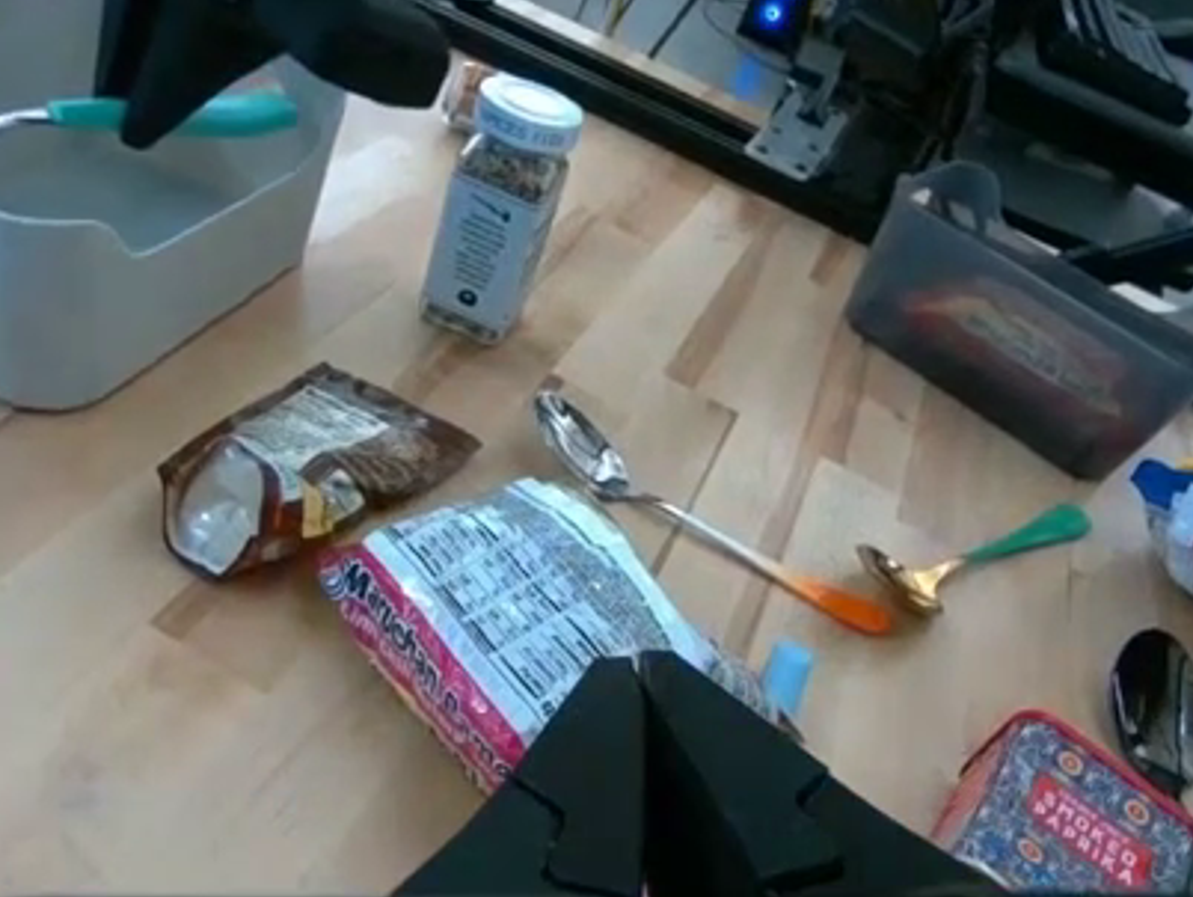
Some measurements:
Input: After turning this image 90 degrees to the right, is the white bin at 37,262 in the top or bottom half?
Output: top
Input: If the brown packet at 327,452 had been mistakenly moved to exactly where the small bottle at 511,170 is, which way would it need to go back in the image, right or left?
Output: left
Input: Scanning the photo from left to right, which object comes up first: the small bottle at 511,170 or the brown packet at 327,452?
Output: the brown packet
